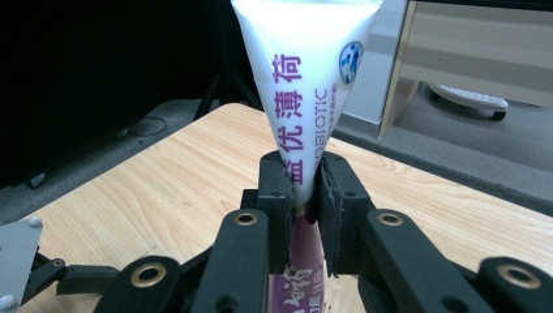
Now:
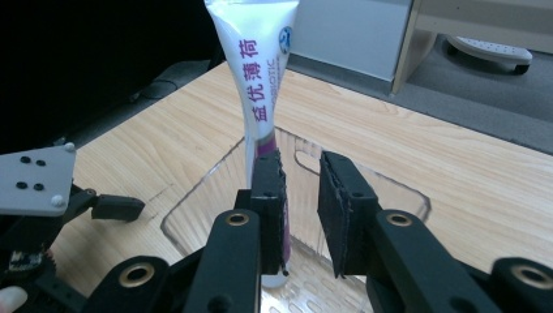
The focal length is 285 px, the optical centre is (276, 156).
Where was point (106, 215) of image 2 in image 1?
[74, 290]
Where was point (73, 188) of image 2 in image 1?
[39, 259]
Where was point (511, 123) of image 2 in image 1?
[495, 167]
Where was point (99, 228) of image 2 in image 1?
[65, 303]
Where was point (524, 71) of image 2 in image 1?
[502, 117]
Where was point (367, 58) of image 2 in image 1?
[354, 101]
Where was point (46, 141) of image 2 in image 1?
[24, 178]
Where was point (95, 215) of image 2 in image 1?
[61, 291]
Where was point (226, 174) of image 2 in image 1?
hidden
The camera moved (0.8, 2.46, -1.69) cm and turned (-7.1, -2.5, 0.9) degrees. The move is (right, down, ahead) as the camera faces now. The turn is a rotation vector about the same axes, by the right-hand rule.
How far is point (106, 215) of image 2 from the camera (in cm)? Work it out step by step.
In image 1: (74, 290)
Lens distortion: small
Without the rotation = (74, 290) rotated by (7.1, 2.5, -0.9) degrees = (103, 249)
Disparity in y = 249 − 215 = 34 px
Pixels from centre = 249 − 156 = 93 px
Depth = (focal length × move down − pixels from centre × move ahead) ÷ disparity = (285 × 2.46 − 93 × (-1.69)) ÷ 34 = (701.1 − (-157.17)) ÷ 34 = 858.27 ÷ 34 = 25.2 cm
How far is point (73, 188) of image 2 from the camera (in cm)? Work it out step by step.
In image 1: (39, 259)
Lens distortion: small
Without the rotation = (39, 259) rotated by (7.1, 2.5, -0.9) degrees = (68, 221)
Disparity in y = 221 − 188 = 33 px
Pixels from centre = 221 − 156 = 65 px
Depth = (focal length × move down − pixels from centre × move ahead) ÷ disparity = (285 × 2.46 − 65 × (-1.69)) ÷ 33 = (701.1 − (-109.85)) ÷ 33 = 810.95 ÷ 33 = 24.6 cm
